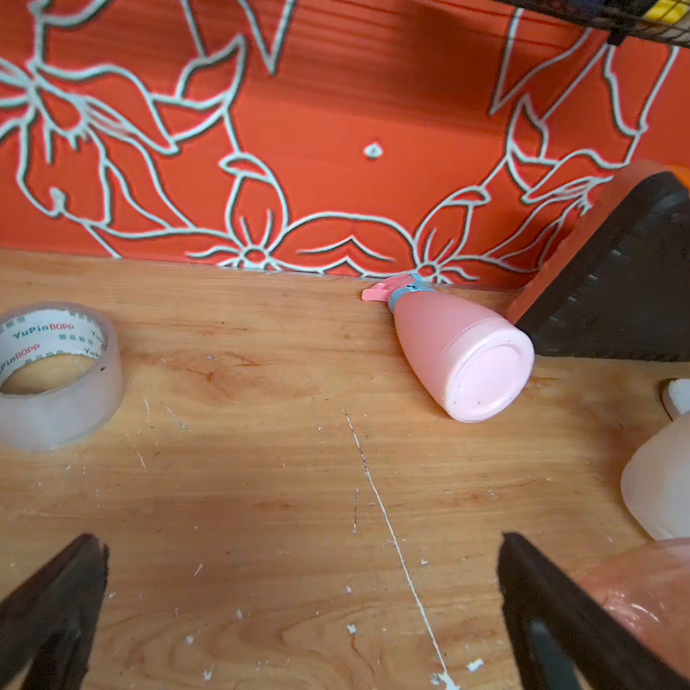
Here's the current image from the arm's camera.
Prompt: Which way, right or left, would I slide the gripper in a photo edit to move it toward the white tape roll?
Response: left

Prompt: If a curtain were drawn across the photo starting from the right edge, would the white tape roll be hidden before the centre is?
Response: no

